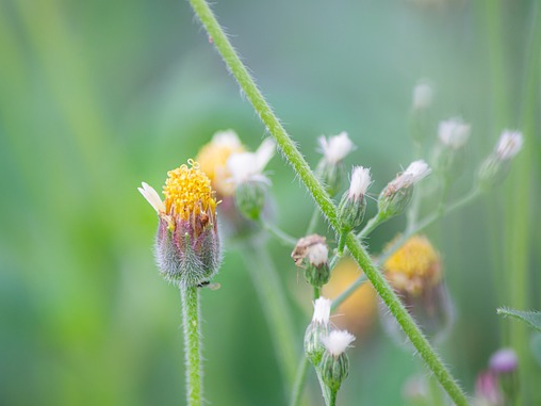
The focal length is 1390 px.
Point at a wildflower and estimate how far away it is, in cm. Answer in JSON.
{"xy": [185, 226], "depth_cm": 15.8}
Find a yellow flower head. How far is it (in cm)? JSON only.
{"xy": [219, 160], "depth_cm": 19.8}
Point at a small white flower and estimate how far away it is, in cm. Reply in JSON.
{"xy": [251, 163], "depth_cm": 17.1}
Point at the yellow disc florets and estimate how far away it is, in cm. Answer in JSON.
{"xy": [189, 192], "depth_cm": 15.9}
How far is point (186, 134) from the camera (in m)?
0.257
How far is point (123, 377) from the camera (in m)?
0.260
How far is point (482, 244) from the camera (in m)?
0.262
